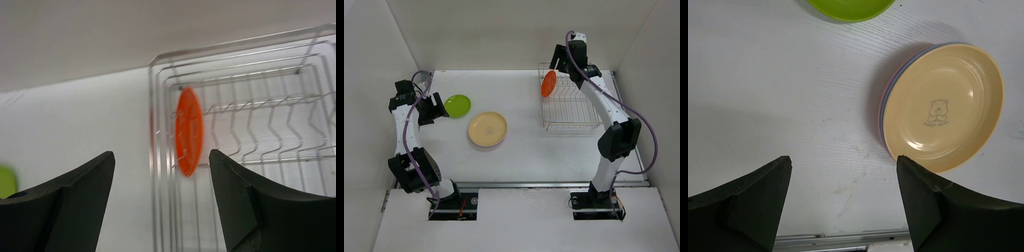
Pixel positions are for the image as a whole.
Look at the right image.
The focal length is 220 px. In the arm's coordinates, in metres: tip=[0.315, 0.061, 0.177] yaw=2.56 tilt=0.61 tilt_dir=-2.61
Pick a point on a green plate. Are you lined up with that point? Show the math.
Green plate: pixel (851, 8)
Spot straight below the gripper: (810, 109)
Gap right in the picture: about 0.055 m
Gap up in the picture: about 0.121 m
Picture right, in the arm's axes = (cos(yaw), sin(yaw)) = (cos(2.56), sin(2.56)) = (-0.836, 0.549)
Picture up, in the arm's axes = (-sin(yaw), cos(yaw)) = (-0.549, -0.836)
Move = gap right * picture right + gap up * picture up = 0.055 * (-0.836, 0.549) + 0.121 * (-0.549, -0.836) = (-0.112, -0.071) m
Target = tip + move = (0.315, 0.061) + (-0.112, -0.071) = (0.203, -0.010) m
Distance to move = sqrt((-0.112)^2 + (-0.071)^2) = 0.133 m
Lined up (within 0.02 m)? 0.133 >= 0.02, so no
